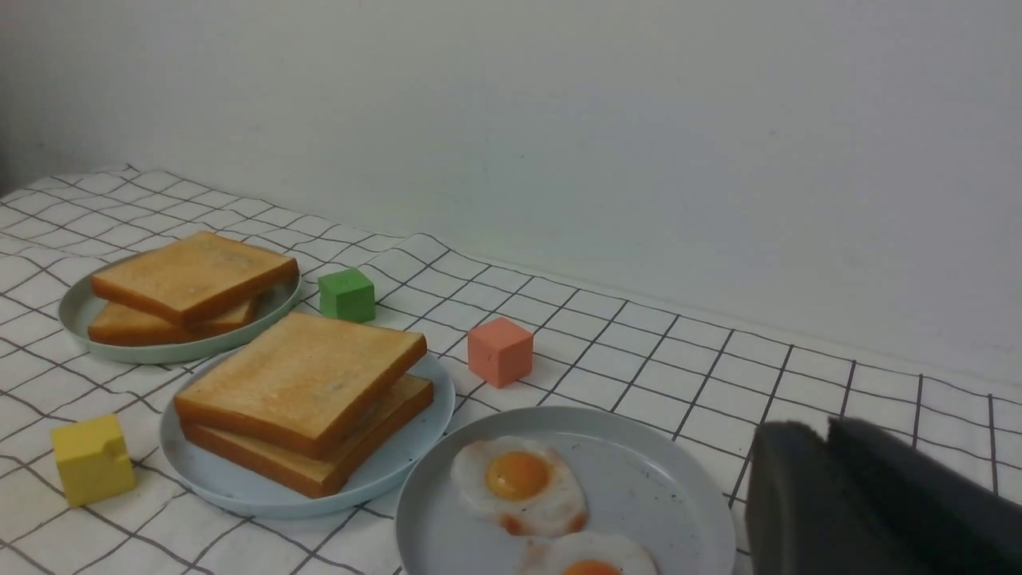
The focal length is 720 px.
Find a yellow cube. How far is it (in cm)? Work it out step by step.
Pixel: (93, 459)
Edge pixels: (83, 422), (103, 499)
Apparent size = sqrt((103 - 83)^2 + (499 - 422)^2) = 80 px
Actual size ≈ 4.7 cm
Depth = focal length * actual size / apparent size = 720 * 4.7 / 80 = 42.3 cm
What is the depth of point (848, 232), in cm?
56.3
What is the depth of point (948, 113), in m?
0.499
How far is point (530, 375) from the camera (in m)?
0.550
